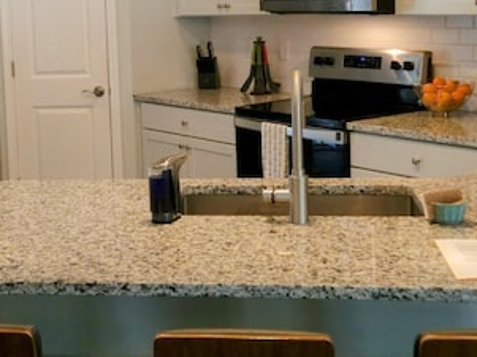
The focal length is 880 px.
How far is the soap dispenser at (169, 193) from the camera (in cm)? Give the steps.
Edge pixels: (168, 156), (165, 224)
Actual size ≈ 17.0 cm
Size in the image = sqrt((168 - 165)^2 + (224 - 156)^2) = 68 px
Depth = focal length * actual size / size in the image = 880 * 17.0 / 68 = 220.0 cm
